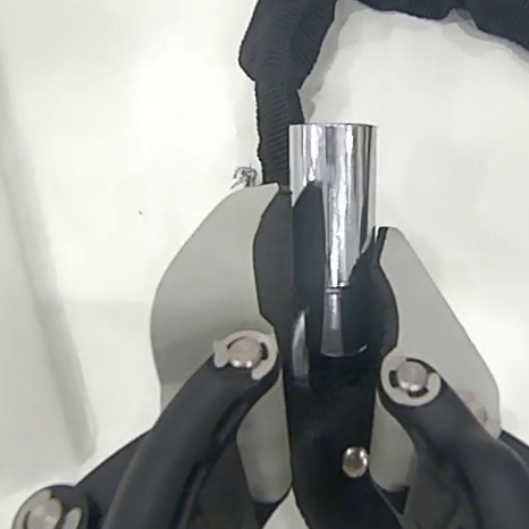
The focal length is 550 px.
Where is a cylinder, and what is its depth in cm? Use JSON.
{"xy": [334, 166], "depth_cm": 11.7}
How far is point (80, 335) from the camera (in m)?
0.144
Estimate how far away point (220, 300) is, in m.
0.099
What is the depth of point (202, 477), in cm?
7.5
